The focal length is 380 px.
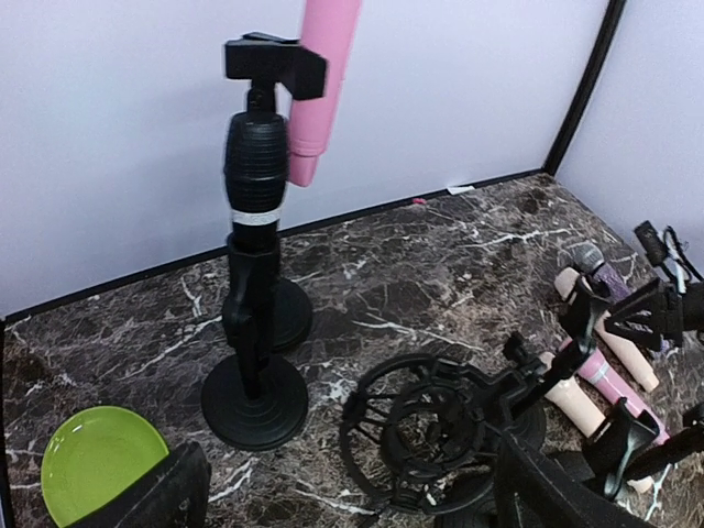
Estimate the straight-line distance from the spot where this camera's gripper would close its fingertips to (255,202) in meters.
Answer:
0.183

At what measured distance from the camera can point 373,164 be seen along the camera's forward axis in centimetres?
57.2

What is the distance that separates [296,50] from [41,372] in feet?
1.472

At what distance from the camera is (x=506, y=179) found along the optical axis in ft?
2.540

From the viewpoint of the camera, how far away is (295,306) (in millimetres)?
445

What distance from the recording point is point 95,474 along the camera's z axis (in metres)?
0.280

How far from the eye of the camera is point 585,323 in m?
0.267

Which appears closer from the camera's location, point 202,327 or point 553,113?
point 202,327

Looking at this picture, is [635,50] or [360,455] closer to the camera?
[360,455]

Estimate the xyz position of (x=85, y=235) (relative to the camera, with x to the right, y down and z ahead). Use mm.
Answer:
(-327, -38, 403)

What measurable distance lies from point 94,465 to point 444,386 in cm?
34.7

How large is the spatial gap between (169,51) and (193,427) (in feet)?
1.264

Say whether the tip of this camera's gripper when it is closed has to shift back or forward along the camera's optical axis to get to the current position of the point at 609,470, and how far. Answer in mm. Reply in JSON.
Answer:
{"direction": "forward", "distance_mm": 78}

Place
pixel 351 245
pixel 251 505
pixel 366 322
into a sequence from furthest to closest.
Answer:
1. pixel 351 245
2. pixel 366 322
3. pixel 251 505

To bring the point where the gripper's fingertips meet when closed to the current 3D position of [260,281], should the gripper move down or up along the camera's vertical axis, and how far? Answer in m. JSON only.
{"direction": "up", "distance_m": 0.043}

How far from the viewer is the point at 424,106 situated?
0.535 metres

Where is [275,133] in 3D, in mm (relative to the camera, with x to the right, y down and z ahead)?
(-42, -82, 224)

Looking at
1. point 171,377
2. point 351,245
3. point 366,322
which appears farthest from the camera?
point 351,245

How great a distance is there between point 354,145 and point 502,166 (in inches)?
16.11

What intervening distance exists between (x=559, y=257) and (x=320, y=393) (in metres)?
0.477

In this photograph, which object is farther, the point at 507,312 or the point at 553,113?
the point at 553,113

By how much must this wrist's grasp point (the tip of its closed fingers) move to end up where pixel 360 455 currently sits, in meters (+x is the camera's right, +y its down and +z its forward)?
(0.015, 0.136, 0.252)

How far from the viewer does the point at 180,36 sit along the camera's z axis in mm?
309

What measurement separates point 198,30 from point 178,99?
0.261 ft

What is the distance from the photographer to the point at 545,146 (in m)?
0.800

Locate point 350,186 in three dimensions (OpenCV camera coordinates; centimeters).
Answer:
(1.2, -12.3, 58.1)

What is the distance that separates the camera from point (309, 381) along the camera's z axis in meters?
0.397
